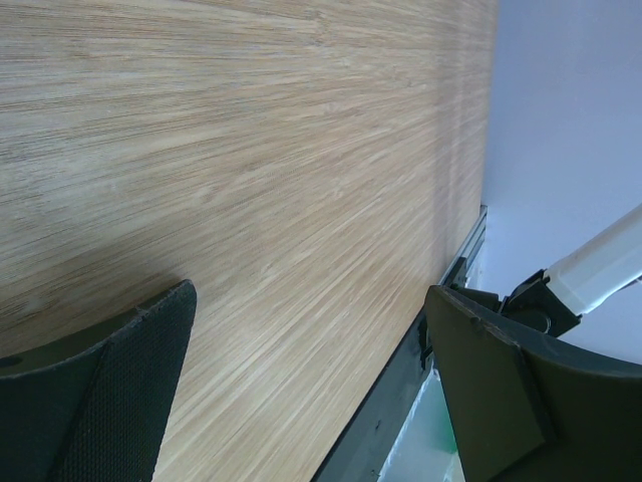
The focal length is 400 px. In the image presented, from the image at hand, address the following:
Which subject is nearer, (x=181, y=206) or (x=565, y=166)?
(x=181, y=206)

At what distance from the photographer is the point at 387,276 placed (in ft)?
1.118

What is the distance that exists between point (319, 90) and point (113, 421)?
177 mm

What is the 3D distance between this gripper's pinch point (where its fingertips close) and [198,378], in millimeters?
62

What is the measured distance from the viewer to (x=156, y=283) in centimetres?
13.8

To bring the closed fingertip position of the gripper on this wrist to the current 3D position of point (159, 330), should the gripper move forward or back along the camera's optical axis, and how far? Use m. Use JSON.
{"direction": "back", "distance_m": 0.034}

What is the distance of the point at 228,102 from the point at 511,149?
2.170 feet

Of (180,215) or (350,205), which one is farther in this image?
(350,205)

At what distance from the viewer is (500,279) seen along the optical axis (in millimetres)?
800

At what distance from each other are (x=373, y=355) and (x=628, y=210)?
0.571 m

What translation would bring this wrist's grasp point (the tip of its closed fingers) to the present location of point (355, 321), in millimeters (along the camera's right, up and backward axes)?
(28, -40, -145)

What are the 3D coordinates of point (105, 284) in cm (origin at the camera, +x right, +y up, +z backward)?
(-6.7, -1.3, -12.2)

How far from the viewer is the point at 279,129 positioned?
7.29 inches

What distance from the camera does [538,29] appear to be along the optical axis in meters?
0.606

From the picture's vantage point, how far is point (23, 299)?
4.04 inches

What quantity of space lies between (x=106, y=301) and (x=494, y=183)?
0.732 m

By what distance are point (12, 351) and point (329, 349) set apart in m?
0.188

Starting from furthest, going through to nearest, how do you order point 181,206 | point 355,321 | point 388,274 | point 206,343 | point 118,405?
1. point 388,274
2. point 355,321
3. point 206,343
4. point 181,206
5. point 118,405

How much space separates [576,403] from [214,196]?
0.434 feet

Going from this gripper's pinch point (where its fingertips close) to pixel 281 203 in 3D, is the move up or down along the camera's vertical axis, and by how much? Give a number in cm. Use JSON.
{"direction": "up", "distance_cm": 3.8}

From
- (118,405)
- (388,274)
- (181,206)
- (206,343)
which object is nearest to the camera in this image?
(118,405)

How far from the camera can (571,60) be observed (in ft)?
1.973

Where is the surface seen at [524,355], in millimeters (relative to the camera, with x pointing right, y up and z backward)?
(43, -24, -82)

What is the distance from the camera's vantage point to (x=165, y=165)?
0.440ft

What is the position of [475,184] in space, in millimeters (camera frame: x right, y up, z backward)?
(248, 95, -632)

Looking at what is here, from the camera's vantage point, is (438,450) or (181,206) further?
(438,450)

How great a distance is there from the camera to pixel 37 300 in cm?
10.6
